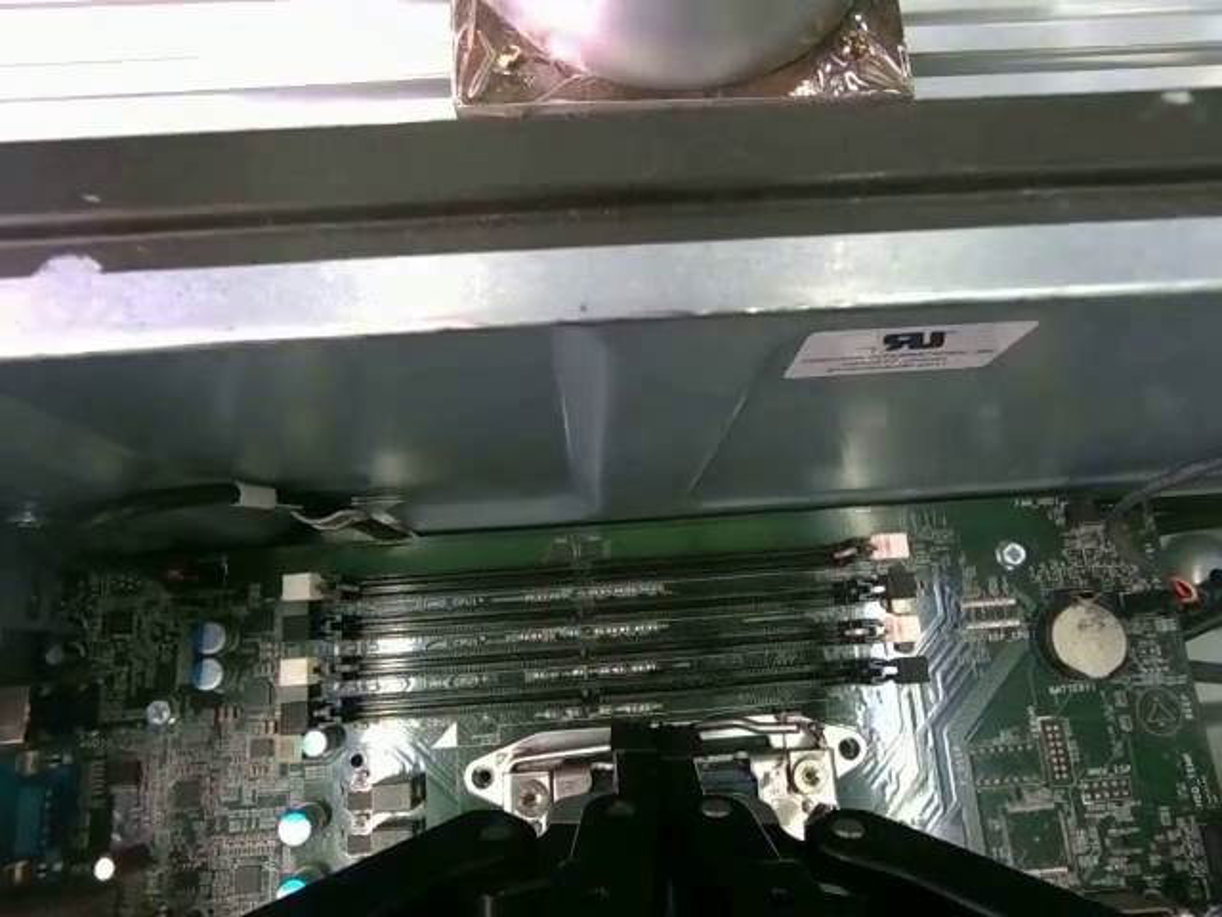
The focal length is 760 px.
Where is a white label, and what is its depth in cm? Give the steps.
Location: (927, 348)
Opposite edges: (797, 356), (1015, 343)
Span in pixels = sqrt((1015 - 797)^2 + (356 - 343)^2) = 218 px
True span ≈ 3.1 cm
Depth = focal length * true span / span in pixels = 760 * 3.1 / 218 = 10.8 cm
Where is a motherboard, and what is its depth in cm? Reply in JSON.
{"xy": [243, 721], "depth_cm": 19.7}
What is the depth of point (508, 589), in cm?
20.4
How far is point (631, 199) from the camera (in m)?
0.06
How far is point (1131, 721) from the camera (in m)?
0.20
